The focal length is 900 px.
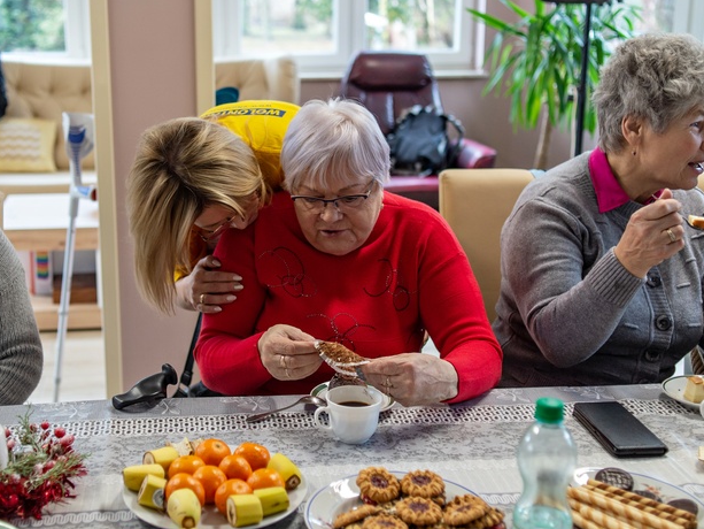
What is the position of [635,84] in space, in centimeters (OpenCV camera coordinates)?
(52, -33, 169)

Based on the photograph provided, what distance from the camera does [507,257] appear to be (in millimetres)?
1766

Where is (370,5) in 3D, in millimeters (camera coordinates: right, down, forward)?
(116, -1653, 5756)

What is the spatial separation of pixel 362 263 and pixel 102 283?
4.12 feet

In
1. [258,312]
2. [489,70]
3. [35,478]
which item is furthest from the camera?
[489,70]

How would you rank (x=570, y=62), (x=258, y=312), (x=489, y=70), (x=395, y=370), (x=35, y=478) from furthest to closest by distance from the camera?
(x=489, y=70) → (x=570, y=62) → (x=258, y=312) → (x=395, y=370) → (x=35, y=478)

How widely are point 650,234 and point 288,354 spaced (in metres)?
0.63

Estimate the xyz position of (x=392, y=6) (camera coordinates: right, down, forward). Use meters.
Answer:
(0.26, -1.65, 5.77)

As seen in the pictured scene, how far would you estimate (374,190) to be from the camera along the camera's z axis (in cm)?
156

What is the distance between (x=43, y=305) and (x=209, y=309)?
2.92 metres

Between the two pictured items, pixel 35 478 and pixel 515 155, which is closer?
pixel 35 478

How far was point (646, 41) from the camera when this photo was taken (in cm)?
170

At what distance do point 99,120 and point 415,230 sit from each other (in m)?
1.24

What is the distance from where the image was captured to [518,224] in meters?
1.74

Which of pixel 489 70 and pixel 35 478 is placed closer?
pixel 35 478

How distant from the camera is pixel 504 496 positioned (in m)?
1.18

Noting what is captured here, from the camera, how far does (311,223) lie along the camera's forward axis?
1.57 metres

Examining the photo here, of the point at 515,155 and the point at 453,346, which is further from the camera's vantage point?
the point at 515,155

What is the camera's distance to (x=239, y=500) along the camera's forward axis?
3.47 ft

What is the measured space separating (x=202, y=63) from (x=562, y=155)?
11.0 ft

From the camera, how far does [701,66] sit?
5.43 ft

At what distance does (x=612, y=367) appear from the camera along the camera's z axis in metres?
1.75

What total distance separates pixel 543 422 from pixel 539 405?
0.02 metres
